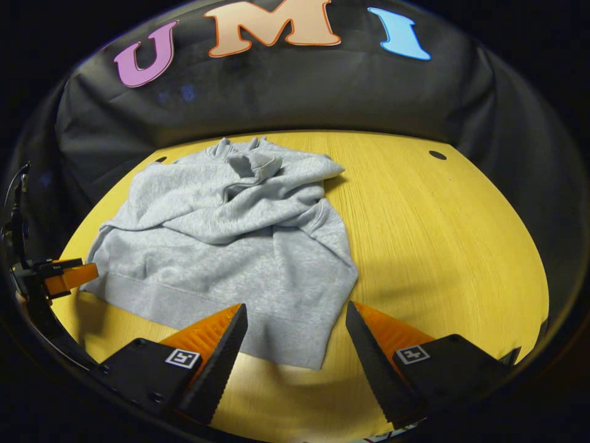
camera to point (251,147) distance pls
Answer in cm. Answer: 45.9
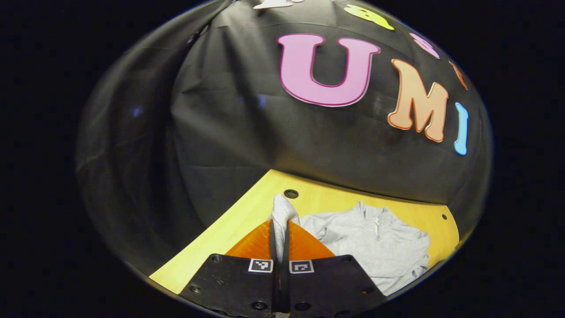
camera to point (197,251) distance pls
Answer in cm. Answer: 21.1
